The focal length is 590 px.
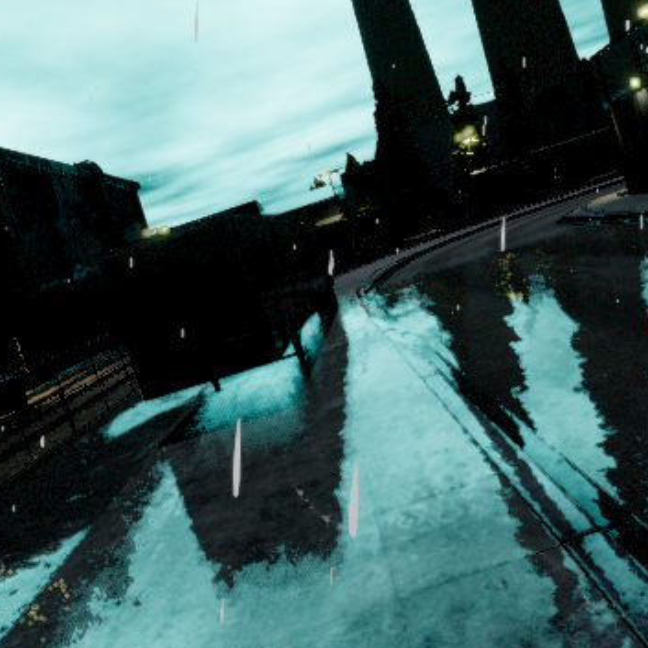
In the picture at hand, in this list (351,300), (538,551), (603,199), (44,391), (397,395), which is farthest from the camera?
(603,199)

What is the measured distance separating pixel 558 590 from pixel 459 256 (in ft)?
96.1

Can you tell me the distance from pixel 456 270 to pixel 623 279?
12652mm

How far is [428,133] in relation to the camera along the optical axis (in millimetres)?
73074

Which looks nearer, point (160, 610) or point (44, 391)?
point (160, 610)

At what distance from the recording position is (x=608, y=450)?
608 centimetres

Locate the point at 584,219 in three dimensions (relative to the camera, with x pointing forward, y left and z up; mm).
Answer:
(28226, -12753, 5181)

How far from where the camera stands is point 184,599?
18.0 feet

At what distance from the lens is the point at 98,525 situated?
8.08 metres

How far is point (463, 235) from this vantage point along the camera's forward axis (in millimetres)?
46872

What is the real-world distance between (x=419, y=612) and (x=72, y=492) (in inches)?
363

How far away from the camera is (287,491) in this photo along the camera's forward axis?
280 inches

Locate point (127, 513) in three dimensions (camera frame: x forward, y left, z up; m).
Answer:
(8.19, 2.64, -2.52)

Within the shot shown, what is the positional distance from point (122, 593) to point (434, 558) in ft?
10.4

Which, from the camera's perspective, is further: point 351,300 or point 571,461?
point 351,300

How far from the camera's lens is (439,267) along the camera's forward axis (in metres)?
29.8

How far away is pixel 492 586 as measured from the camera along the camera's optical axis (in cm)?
424

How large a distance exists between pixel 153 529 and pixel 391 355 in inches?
251

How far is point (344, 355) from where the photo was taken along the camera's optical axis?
551 inches

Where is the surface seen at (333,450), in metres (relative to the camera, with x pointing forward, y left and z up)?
(7.93, -0.13, -1.64)

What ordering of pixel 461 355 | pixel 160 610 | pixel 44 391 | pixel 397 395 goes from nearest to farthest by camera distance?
pixel 160 610 → pixel 397 395 → pixel 461 355 → pixel 44 391

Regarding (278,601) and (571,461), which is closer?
(278,601)

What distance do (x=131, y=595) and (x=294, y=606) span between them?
1974 mm
